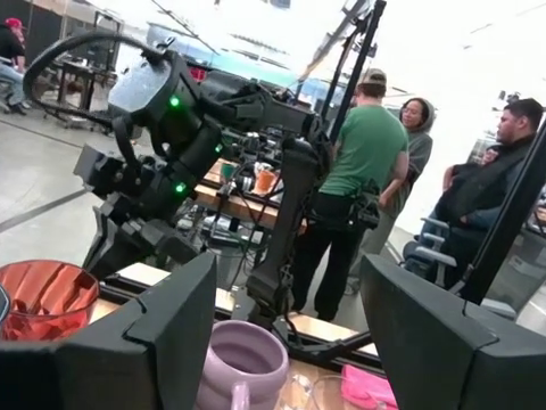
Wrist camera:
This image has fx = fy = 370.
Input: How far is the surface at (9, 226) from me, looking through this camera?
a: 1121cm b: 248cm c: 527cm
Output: b
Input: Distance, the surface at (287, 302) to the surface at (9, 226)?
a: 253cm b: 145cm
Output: a
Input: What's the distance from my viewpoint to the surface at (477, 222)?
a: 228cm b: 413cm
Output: a
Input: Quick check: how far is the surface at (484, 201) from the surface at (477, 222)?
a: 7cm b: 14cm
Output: b
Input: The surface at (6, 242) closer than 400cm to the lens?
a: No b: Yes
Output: b
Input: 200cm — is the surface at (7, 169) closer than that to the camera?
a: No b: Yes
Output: a
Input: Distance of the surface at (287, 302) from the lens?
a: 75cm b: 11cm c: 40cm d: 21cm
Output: a
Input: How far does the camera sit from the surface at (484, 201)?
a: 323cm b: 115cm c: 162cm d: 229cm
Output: d
